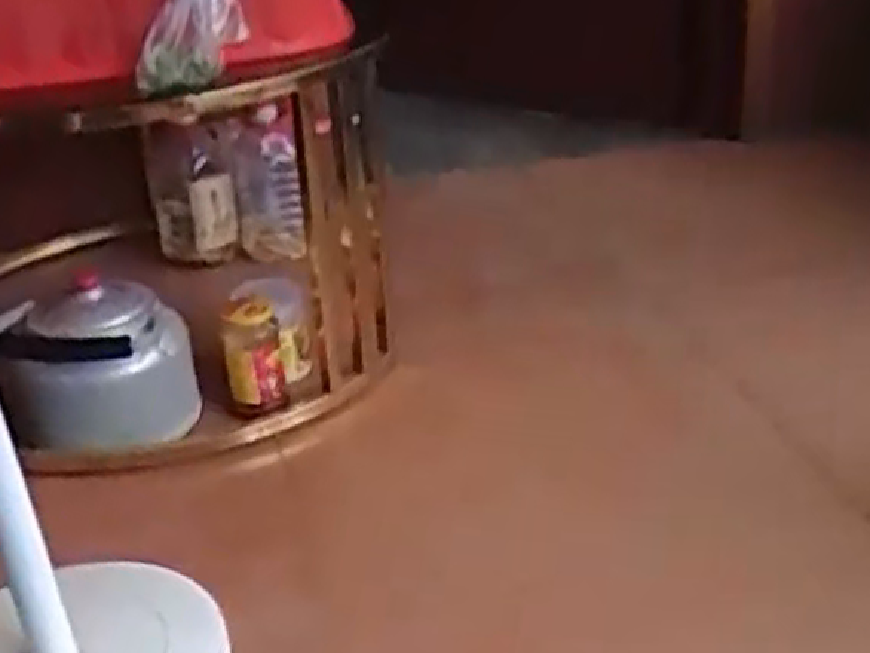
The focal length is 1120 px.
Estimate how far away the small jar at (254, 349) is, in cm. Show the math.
Edge pixels: (243, 297), (260, 415)
Actual span ≈ 14.9 cm
Span in the image = √((260 - 243)² + (415 - 297)²) = 119 px
Depth = focal length × actual span / span in the image = 1120 × 14.9 / 119 = 140.2 cm
